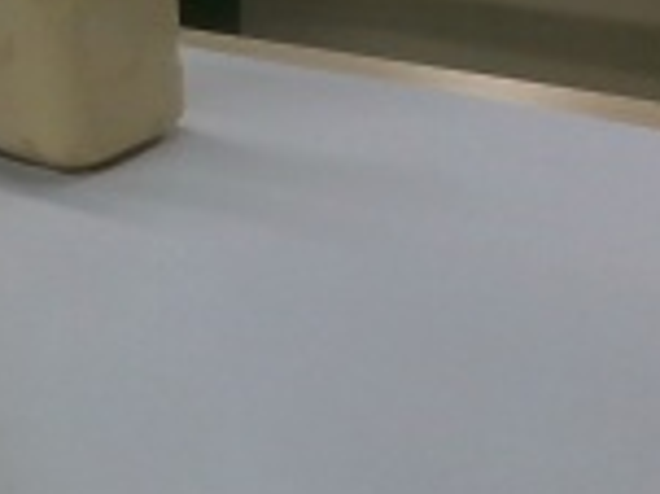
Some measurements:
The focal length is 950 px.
depth order the point at (373, 321) vs the point at (382, 242) - farther: point at (382, 242)
which farther the point at (308, 28) vs the point at (225, 203): point at (308, 28)
the point at (531, 469) observed depth (inches): 9
the point at (203, 356) range from camera (inches): 11
distance camera to the point at (434, 491) (inches): 9
the point at (434, 491) ↔ the point at (308, 28) distance (inches): 63
